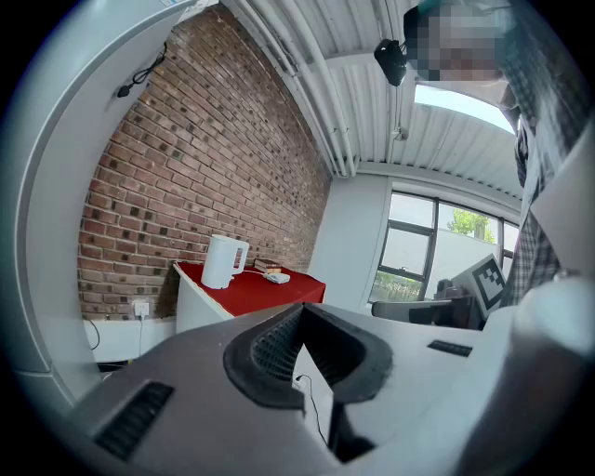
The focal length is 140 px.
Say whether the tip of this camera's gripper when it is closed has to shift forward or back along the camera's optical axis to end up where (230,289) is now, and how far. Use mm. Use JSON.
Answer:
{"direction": "forward", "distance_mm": 522}

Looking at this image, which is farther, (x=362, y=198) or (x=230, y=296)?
(x=362, y=198)

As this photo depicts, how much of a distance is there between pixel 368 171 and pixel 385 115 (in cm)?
103.4

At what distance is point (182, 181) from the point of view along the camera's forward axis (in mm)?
613

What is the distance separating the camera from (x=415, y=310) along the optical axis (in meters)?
0.122

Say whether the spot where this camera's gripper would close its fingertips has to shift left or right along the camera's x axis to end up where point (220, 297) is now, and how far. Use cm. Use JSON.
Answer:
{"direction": "left", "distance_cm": 34.4}

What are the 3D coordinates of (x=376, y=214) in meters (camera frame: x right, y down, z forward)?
(1.296, -0.368, 2.205)

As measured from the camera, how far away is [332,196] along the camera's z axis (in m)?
2.571

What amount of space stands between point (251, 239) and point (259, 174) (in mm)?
562

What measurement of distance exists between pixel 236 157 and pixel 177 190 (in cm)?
46.2

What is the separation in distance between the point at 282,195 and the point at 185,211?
0.929 metres

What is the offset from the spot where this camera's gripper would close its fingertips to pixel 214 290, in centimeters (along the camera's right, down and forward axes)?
(-39.6, 19.6, 44.7)

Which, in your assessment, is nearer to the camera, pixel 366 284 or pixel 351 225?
pixel 366 284

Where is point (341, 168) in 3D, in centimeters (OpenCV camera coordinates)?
(70.1, -112.8, 217.3)

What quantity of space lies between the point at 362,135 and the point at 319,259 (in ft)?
7.080

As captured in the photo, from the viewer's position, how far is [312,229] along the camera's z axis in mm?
2295

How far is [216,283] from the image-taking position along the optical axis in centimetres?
58.3

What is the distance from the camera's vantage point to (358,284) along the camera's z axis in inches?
83.17

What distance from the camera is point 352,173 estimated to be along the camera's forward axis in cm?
223.5

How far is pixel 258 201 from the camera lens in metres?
1.161

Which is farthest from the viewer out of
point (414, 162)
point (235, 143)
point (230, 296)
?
point (414, 162)

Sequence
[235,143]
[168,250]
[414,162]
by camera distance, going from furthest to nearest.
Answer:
1. [414,162]
2. [235,143]
3. [168,250]

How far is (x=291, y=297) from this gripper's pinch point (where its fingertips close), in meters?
0.736

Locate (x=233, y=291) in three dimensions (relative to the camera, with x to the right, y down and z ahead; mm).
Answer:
(-324, 274, 626)

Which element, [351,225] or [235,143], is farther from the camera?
[351,225]

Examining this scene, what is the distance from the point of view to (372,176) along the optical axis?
233.8 centimetres

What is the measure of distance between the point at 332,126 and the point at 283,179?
0.925m
